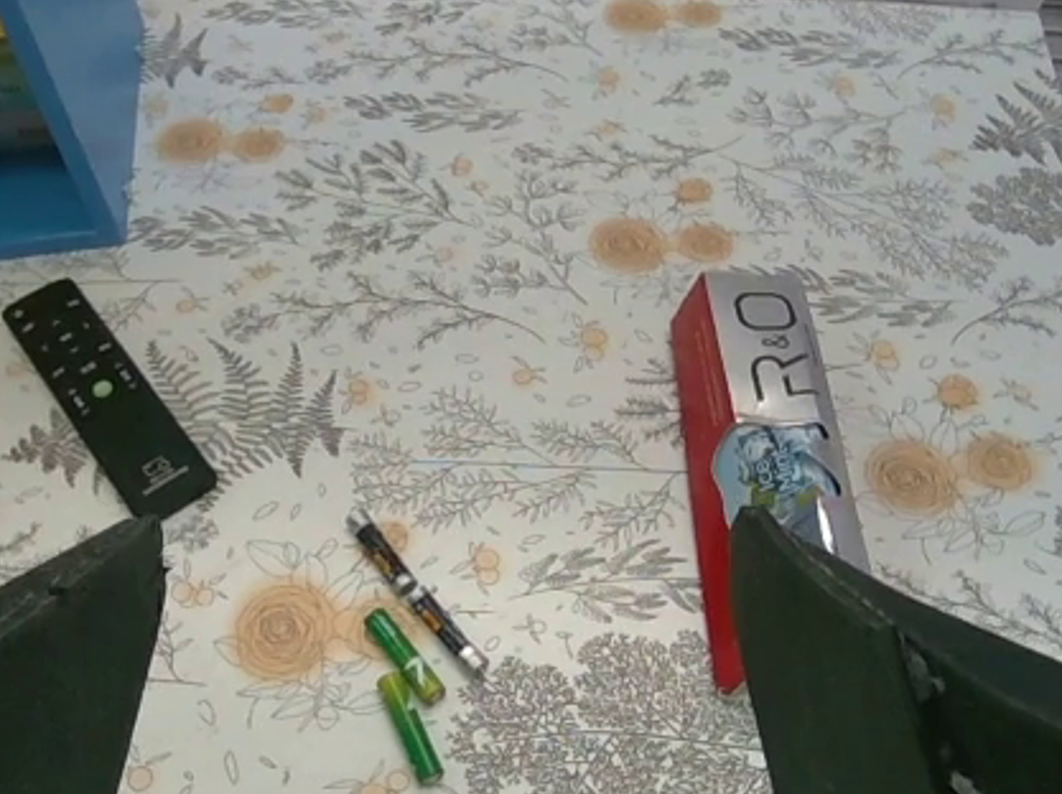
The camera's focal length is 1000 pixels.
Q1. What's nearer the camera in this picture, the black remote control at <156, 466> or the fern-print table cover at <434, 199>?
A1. The black remote control

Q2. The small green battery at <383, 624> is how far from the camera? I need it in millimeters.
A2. Roughly 400 mm

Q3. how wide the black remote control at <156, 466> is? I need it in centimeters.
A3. Roughly 3.8 cm

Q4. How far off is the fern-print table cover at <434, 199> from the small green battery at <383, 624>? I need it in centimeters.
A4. Roughly 25.1 cm

